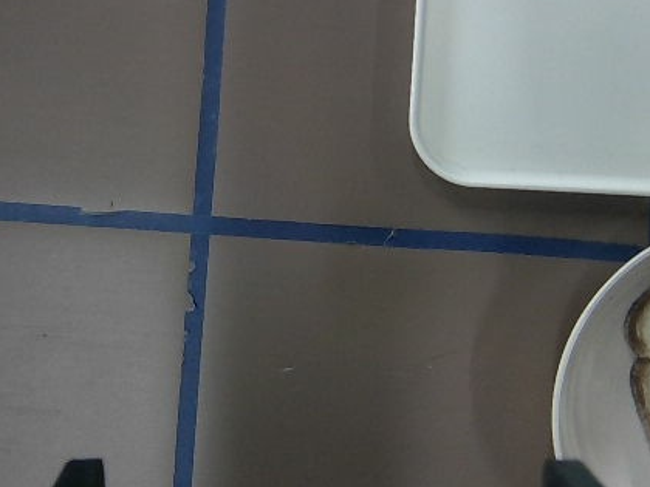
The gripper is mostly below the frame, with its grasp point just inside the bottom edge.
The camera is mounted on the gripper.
Along the tool's pointing axis, how far past the tip is the tray at [584, 40]?
23cm
How far to go forward till I'm level with the plate at [596, 427]?
21cm
Report the horizontal and vertical correction that brings the gripper in line with the tray at [584, 40].
15cm right, 13cm up
Would you need to slide right to line up with the plate at [596, 427]? (Y/N)
Y
